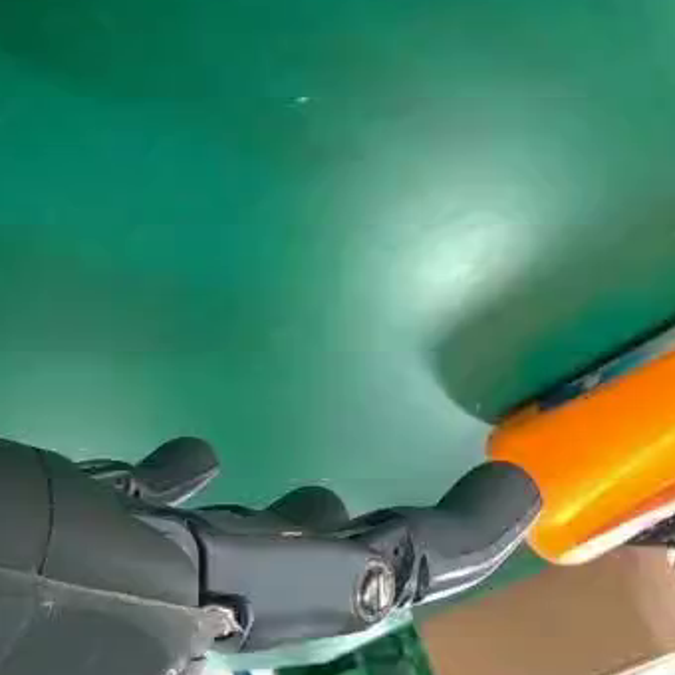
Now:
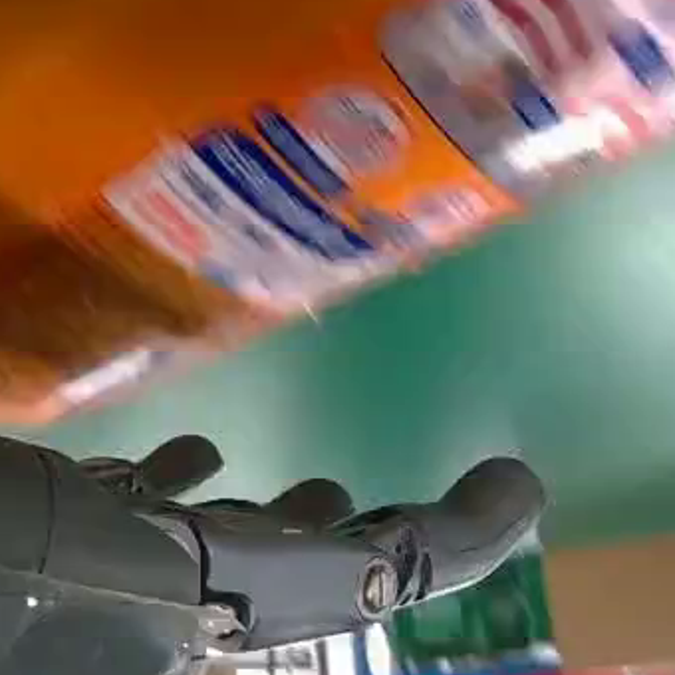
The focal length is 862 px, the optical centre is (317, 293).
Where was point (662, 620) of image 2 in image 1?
[531, 663]
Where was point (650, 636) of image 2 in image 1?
out of view
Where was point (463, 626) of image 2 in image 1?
out of view
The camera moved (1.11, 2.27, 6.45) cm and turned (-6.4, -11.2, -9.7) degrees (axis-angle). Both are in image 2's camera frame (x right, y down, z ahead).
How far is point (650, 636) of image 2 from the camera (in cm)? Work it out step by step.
Same point in image 1: out of view, so can't triangulate
Estimated depth ≈ 67.5 cm
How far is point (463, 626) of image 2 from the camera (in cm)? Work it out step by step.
Same point in image 1: out of view, so can't triangulate
Estimated depth ≈ 212.8 cm
